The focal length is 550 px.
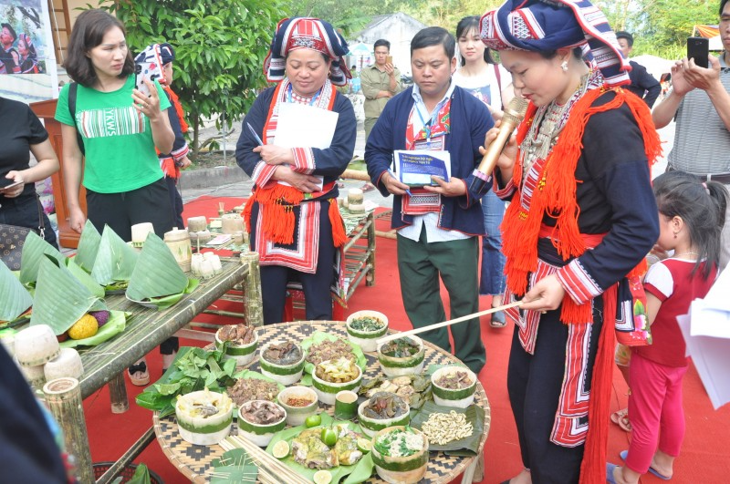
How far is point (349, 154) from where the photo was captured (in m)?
2.75

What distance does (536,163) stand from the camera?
171 cm

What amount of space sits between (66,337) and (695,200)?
219 cm

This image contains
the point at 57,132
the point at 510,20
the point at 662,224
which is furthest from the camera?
the point at 57,132

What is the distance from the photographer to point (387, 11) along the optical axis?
30.0m

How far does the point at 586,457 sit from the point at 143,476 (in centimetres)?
145

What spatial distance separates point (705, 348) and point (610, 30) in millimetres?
875

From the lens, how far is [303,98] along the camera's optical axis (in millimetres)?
2723

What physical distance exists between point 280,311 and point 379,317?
0.88 metres

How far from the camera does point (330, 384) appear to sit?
5.99ft

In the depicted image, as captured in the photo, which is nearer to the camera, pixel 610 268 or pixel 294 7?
pixel 610 268

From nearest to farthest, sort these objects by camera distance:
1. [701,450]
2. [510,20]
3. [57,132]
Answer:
1. [510,20]
2. [701,450]
3. [57,132]

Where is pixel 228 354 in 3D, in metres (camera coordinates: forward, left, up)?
(2.03, 0.51, -0.42)

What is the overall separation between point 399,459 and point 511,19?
1233mm

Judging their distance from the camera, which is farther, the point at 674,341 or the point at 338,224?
the point at 338,224

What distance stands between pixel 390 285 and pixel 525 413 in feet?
8.99

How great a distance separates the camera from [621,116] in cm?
150

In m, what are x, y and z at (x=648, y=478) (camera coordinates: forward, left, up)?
(2.28, -1.18, -0.98)

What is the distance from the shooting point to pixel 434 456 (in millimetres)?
1620

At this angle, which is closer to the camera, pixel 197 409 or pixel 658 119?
pixel 197 409

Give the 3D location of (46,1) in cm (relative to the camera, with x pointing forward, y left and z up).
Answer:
(478, 278, 210)

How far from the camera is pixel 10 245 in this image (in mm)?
2125

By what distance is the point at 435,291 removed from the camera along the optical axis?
9.51 feet
